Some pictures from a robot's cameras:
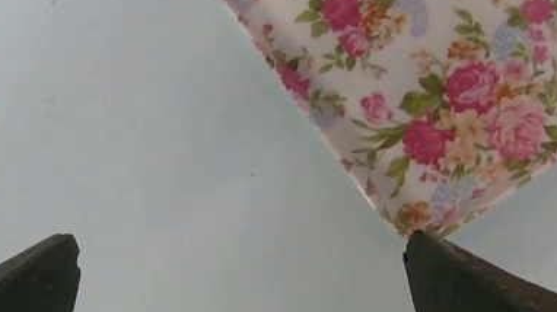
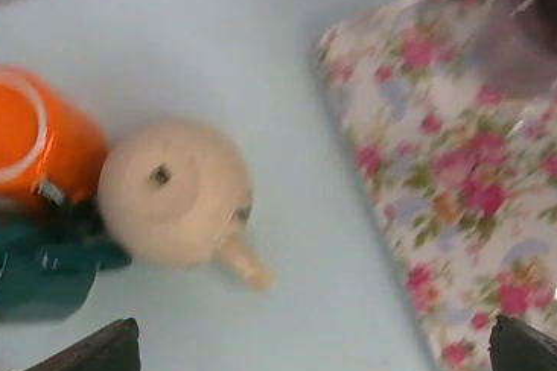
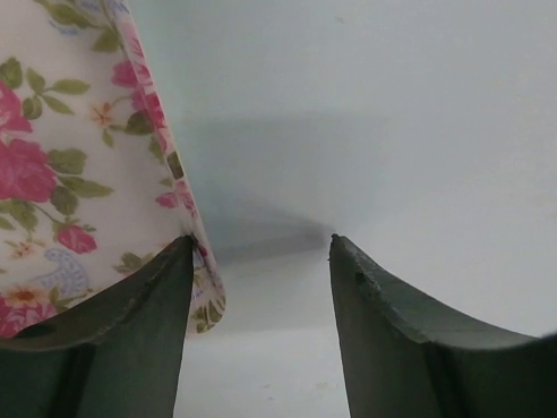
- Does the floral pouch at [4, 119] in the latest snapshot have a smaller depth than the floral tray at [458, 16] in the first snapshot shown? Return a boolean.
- true
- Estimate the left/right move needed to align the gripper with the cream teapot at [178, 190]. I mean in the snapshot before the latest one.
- left: 0.086 m
